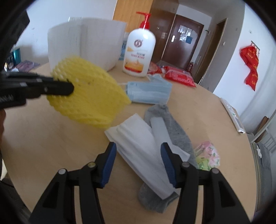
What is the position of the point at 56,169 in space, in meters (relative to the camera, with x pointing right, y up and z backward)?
(-0.105, -0.068, -0.094)

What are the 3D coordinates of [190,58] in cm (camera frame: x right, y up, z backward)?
(188.4, 214.6, -305.1)

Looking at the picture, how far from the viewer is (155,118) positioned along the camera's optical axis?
179 mm

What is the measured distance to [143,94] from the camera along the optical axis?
0.682 ft

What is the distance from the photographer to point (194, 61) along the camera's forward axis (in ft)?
10.015

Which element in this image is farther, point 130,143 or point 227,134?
point 227,134

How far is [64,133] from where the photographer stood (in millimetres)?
132

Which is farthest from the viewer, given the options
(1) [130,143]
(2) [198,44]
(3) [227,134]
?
(2) [198,44]

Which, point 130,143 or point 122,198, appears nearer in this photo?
point 122,198

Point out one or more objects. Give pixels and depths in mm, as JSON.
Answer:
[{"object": "folded white cloth", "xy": [138, 143], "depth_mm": 132}, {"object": "grey sock", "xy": [172, 125], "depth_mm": 173}, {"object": "blue face mask", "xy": [148, 92], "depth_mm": 210}, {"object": "floral packet", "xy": [207, 155], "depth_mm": 132}]

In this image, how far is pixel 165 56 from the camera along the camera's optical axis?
11.118 ft

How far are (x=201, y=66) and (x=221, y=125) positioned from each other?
2.804m

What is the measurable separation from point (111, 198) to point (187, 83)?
0.394 meters

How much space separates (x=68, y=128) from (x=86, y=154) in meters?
0.058

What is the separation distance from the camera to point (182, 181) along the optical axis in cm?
6.1

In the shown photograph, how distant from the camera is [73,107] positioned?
0.358 feet

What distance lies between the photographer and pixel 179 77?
33.3 centimetres

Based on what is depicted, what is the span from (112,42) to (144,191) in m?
0.330
